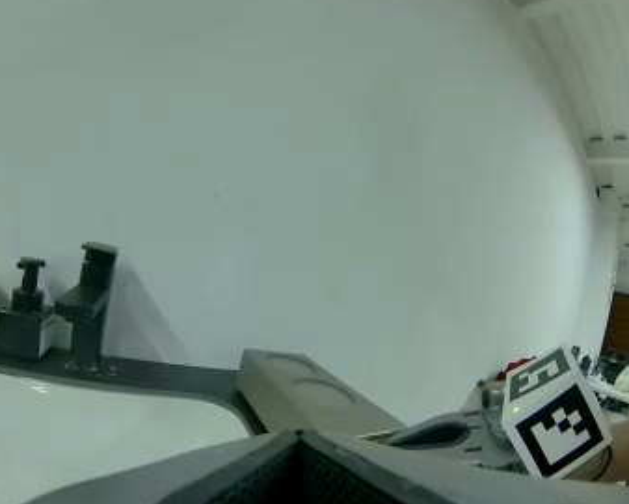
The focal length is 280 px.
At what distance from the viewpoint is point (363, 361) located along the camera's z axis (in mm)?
665

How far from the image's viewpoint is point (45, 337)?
0.28m

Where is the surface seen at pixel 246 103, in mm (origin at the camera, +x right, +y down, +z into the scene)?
(-117, -272, 480)

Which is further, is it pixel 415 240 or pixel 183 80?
pixel 415 240

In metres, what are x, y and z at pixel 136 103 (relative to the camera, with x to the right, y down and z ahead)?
(-0.274, -0.247, 0.381)

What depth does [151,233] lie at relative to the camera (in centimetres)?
40.6

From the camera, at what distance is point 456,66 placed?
0.84m

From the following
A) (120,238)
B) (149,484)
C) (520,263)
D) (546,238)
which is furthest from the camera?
(546,238)

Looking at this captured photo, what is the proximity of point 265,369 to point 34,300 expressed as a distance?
339 millimetres

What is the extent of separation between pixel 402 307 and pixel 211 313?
49.8cm

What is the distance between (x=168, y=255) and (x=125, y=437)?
0.929ft

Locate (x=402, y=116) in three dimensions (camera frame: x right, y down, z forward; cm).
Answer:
(22.6, -35.1, 69.4)

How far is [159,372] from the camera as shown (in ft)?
1.26

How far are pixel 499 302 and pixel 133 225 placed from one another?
1.29m

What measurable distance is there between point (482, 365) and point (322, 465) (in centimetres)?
128.4

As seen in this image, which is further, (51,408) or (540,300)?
(540,300)

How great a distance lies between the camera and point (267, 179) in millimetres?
508

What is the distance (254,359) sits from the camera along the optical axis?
0.39 metres

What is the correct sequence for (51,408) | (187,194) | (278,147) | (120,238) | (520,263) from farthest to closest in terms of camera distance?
1. (520,263)
2. (278,147)
3. (187,194)
4. (120,238)
5. (51,408)

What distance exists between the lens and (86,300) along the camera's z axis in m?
0.26

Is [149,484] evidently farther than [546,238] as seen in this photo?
No

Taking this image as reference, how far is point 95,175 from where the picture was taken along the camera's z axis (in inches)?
13.96

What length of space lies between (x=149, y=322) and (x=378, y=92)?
70.1 cm
